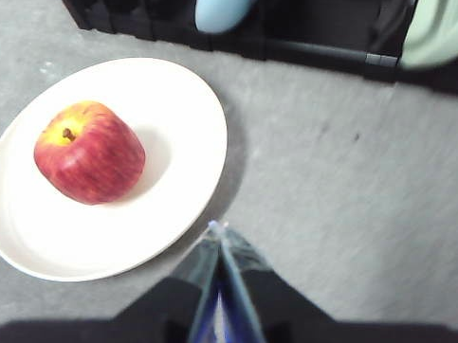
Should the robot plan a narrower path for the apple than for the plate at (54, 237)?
Yes.
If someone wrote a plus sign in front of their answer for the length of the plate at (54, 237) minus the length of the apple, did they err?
No.
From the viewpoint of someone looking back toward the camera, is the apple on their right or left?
Right.
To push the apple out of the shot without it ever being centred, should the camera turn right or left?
Right.
